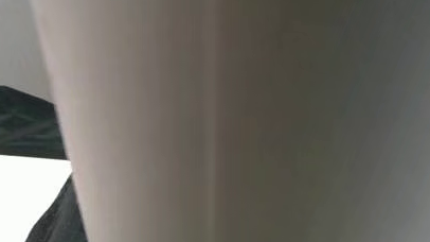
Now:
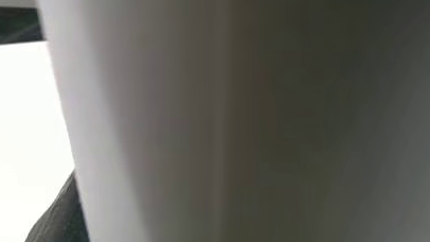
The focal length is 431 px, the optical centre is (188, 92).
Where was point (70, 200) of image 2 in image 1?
on the gripper
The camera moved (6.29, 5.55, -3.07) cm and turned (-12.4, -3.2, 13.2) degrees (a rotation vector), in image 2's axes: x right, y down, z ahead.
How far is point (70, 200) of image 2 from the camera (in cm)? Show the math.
Match in image 1: it moves with the camera, so can't triangulate
Depth by eye ≈ 6.8 cm
